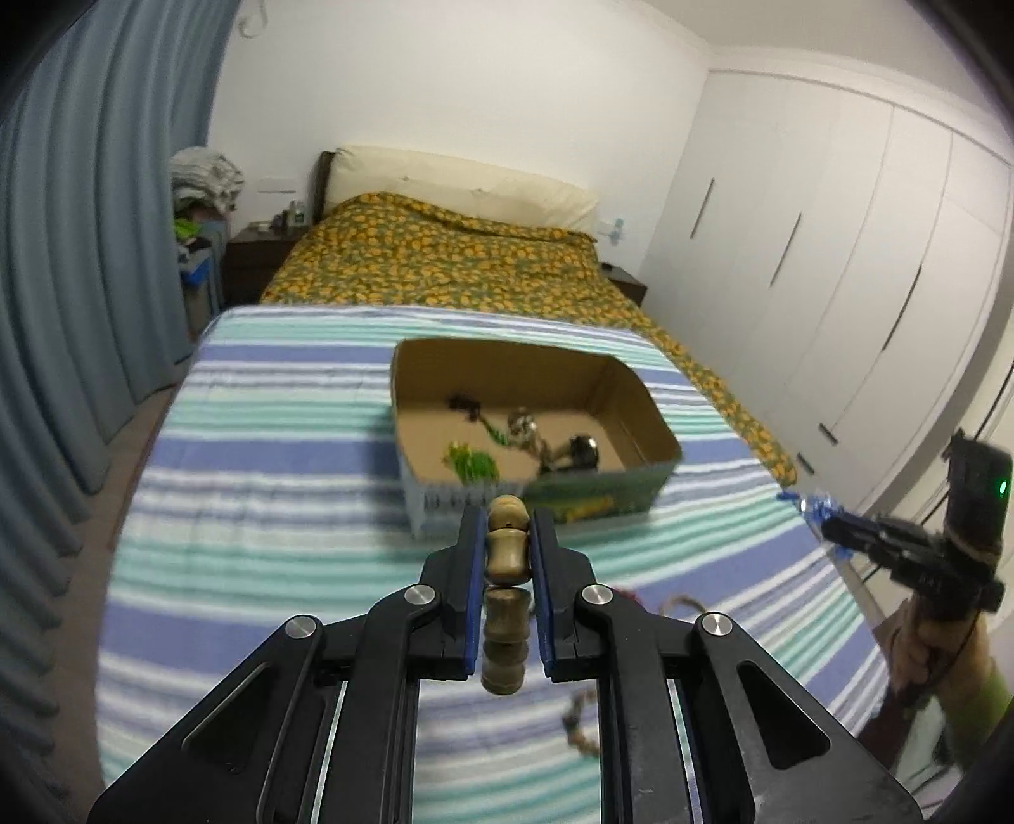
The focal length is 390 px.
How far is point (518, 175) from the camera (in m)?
2.02
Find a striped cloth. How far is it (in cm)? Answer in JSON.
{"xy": [265, 513], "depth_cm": 30.0}
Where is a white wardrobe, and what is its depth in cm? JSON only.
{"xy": [829, 338], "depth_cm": 143.1}
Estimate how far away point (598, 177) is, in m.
2.23
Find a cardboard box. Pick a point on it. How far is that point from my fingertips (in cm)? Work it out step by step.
Where the fingertips would meet: at (502, 521), depth: about 13.1 cm
Cardboard box: at (575, 393), depth: about 53.3 cm
Ahead = object depth - fingertip depth = 53.3 - 13.1 = 40.2 cm
Right of the fingertips: about 10.0 cm
Down from the fingertips: about -7.1 cm
Straight-line distance = sqrt(ahead^2 + right^2 + down^2) = sqrt(40.2^2 + 10.0^2 + (-7.1)^2) = 42.0 cm
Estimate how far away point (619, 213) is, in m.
2.46
